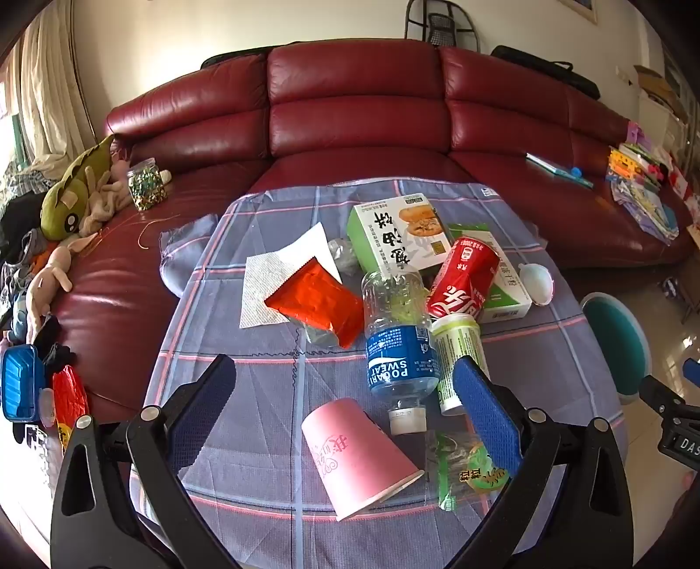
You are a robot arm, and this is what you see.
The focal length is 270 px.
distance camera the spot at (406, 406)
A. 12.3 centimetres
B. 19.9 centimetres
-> B. 19.9 centimetres
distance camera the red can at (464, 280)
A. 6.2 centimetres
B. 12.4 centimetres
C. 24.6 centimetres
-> C. 24.6 centimetres
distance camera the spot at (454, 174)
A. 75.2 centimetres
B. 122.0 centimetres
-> A. 75.2 centimetres
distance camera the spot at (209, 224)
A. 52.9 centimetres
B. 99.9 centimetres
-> A. 52.9 centimetres
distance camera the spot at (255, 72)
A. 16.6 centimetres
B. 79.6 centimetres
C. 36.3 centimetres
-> B. 79.6 centimetres
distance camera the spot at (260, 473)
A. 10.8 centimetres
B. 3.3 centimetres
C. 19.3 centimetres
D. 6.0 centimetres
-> C. 19.3 centimetres
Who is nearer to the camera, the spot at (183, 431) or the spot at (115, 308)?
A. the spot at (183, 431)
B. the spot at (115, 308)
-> A. the spot at (183, 431)
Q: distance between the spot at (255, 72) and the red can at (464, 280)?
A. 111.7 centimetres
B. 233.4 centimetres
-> A. 111.7 centimetres
